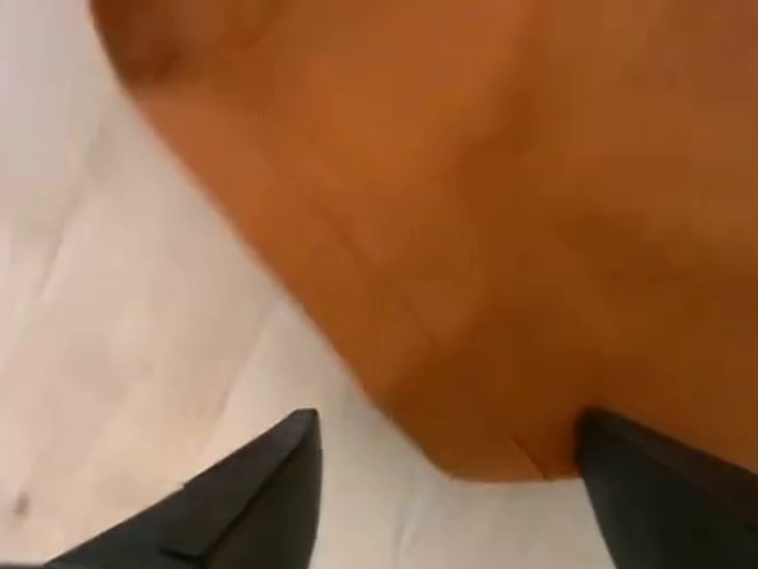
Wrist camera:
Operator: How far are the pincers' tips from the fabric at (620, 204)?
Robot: 5.0 cm
